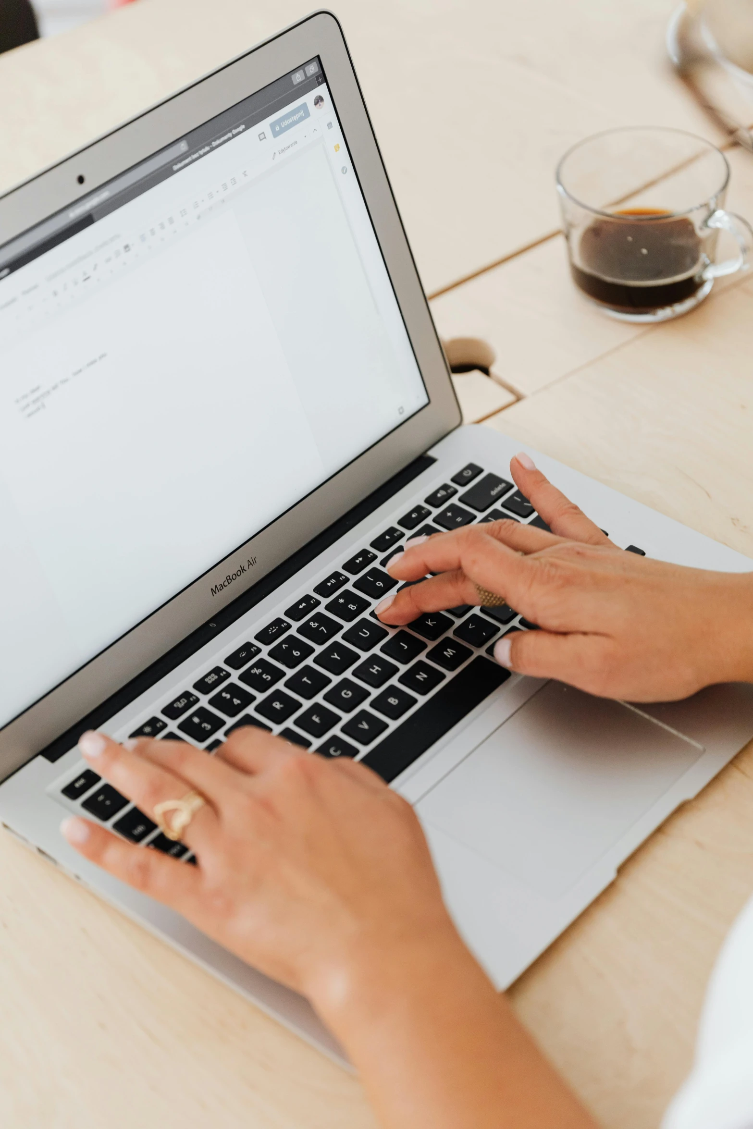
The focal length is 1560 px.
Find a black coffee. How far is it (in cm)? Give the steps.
Pixel: (639, 261)
Edge pixels: (570, 264), (705, 260)
Span in pixels = sqrt((705 - 570)^2 + (264 - 260)^2) = 135 px
True span: about 6.4 cm
Depth = focal length * true span / span in pixels = 1560 * 6.4 / 135 = 74.0 cm
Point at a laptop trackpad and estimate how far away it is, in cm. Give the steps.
Pixel: (557, 786)
Edge pixels: (446, 831), (683, 739)
Span in pixels = sqrt((683 - 446)^2 + (831 - 739)^2) = 254 px
True span: about 9.1 cm
Depth = focal length * true span / span in pixels = 1560 * 9.1 / 254 = 55.9 cm
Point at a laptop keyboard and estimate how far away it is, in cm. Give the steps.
Pixel: (343, 666)
Edge pixels: (99, 820), (637, 549)
Span in pixels = sqrt((637 - 99)^2 + (820 - 549)^2) = 602 px
True span: about 23.0 cm
Depth = focal length * true span / span in pixels = 1560 * 23.0 / 602 = 59.6 cm
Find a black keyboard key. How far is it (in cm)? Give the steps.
Pixel: (436, 717)
Edge pixels: (374, 770), (498, 664)
Span in pixels = sqrt((498 - 374)^2 + (770 - 664)^2) = 163 px
True span: about 6.1 cm
Depth = focal length * true span / span in pixels = 1560 * 6.1 / 163 = 58.4 cm
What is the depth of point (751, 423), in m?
0.699
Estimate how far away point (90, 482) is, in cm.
57.3
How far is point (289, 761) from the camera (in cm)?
52.3
